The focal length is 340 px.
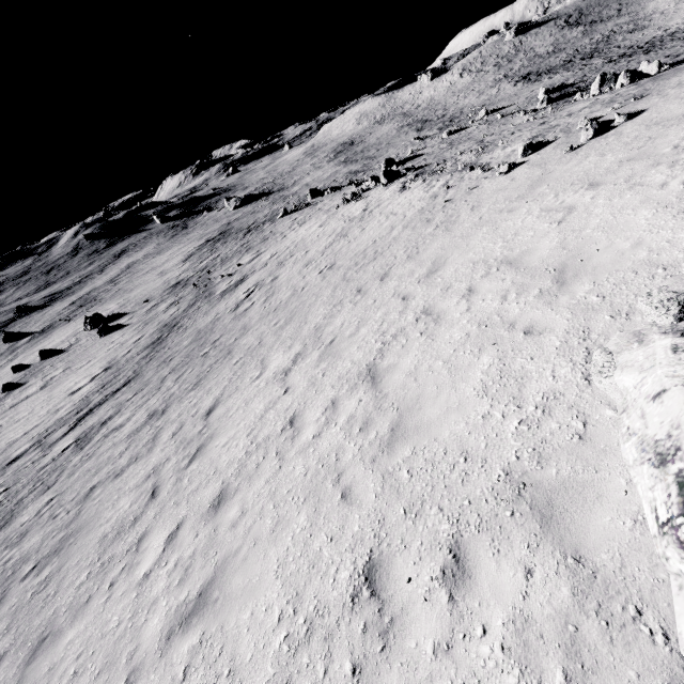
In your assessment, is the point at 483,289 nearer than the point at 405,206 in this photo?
Yes

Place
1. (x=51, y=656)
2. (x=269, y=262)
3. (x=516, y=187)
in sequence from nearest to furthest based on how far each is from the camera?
1. (x=51, y=656)
2. (x=516, y=187)
3. (x=269, y=262)

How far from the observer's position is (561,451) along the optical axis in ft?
13.6

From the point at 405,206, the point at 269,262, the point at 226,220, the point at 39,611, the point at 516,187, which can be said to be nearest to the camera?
the point at 39,611

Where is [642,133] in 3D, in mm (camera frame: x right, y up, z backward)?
(8199, 5694, -9320)

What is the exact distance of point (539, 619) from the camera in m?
3.19

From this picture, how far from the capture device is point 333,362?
9078mm

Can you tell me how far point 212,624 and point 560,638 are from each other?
15.4 feet

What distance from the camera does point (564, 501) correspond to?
12.3 feet

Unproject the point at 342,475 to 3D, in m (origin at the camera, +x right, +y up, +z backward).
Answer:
(0.01, -2.30, -5.92)

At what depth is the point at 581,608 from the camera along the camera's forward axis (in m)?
3.07

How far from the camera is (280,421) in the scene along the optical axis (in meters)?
8.27

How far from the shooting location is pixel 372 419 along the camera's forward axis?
6570mm

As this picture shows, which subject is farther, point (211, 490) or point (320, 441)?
point (211, 490)

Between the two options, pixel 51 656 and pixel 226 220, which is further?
pixel 226 220

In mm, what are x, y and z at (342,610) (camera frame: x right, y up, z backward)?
(7, -3337, -4246)

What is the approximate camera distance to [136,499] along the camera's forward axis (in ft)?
28.9

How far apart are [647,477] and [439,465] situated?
235 cm

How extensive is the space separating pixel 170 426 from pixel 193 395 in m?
1.35

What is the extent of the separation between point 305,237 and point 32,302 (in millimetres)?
63449

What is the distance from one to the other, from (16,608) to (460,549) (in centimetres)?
1009

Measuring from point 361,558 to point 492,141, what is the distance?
27.2 m

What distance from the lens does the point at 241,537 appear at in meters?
6.12
